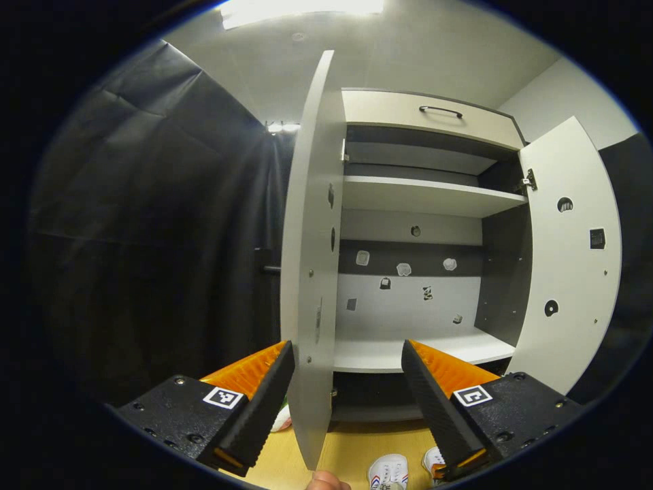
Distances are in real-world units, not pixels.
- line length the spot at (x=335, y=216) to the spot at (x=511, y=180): 520 mm
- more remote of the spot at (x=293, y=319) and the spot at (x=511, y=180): the spot at (x=511, y=180)
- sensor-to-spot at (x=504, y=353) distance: 329 mm
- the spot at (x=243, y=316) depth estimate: 724 mm
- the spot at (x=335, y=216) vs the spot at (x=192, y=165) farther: the spot at (x=192, y=165)
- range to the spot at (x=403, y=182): 408 mm
